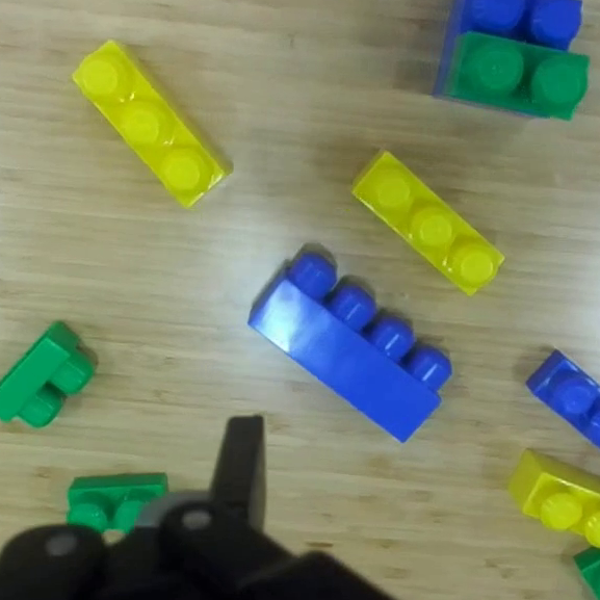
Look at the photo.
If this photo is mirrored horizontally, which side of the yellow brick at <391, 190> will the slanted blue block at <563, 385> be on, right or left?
left
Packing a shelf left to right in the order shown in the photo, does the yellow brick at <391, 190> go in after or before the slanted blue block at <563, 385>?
before
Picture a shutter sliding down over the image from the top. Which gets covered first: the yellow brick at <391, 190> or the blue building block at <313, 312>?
the yellow brick
